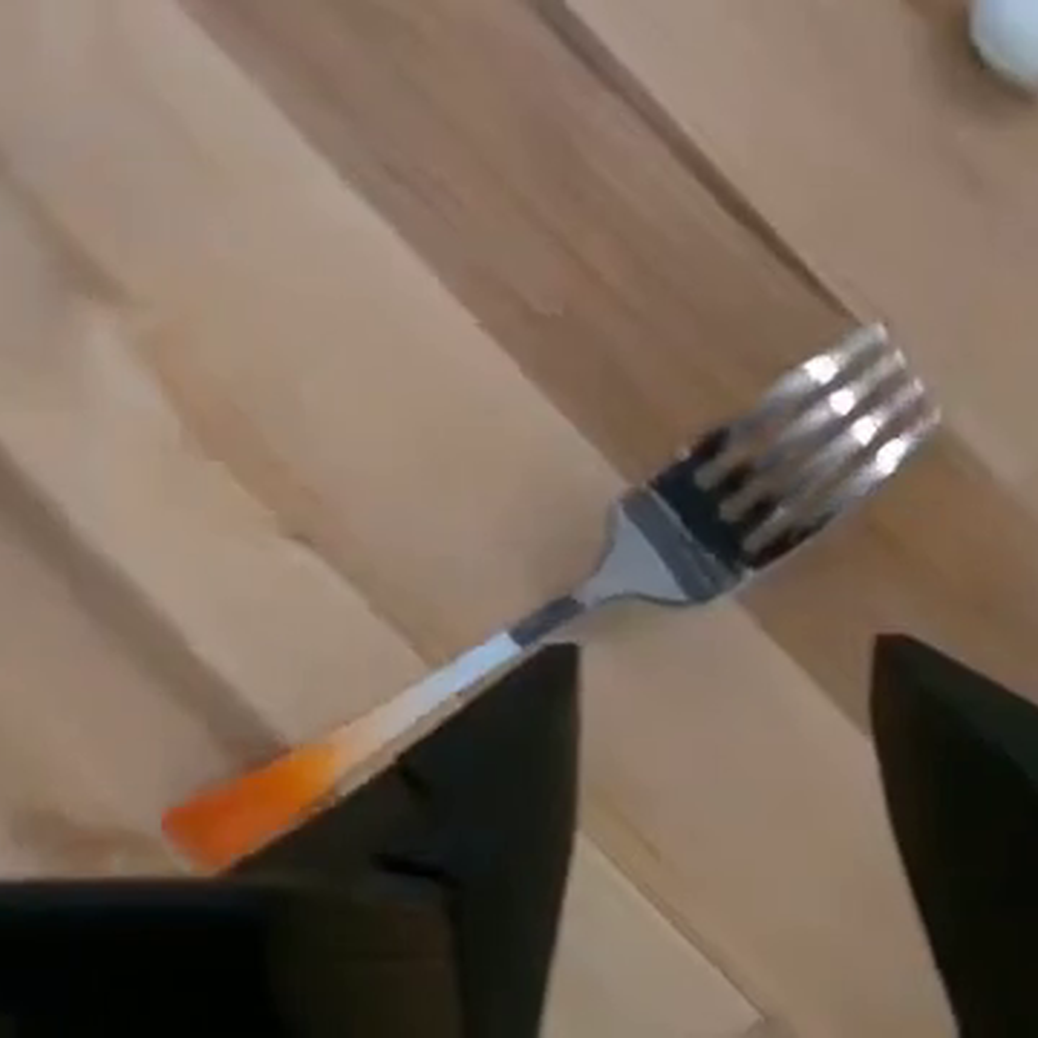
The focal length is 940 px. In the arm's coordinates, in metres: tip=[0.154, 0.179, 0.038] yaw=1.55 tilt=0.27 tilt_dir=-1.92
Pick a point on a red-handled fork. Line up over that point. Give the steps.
Red-handled fork: at (563, 624)
Where the gripper would land: (774, 572)
Offset right in the picture ≈ -0.038 m
Offset up in the picture ≈ -0.016 m
Picture right, in the arm's axes = (cos(yaw), sin(yaw)) = (cos(1.55), sin(1.55)) = (0.021, 1.000)
Picture up, in the arm's axes = (-sin(yaw), cos(yaw)) = (-1.000, 0.021)
Move = offset right × picture right + offset up × picture up = -0.038 × (0.021, 1.000) + (-0.016) × (-1.000, 0.021) = (0.015, -0.038) m
Target = tip + move = (0.154, 0.179) + (0.015, -0.038) = (0.169, 0.141) m
Distance to move = √(0.015² + (-0.038)²) = 0.041 m
Lined up before moving (within 0.02 m)? 0.041 ≥ 0.02, so no
